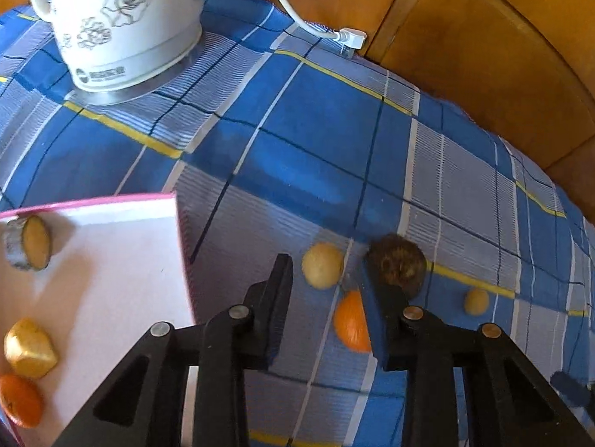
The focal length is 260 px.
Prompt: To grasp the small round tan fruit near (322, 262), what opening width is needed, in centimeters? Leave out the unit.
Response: 2.5

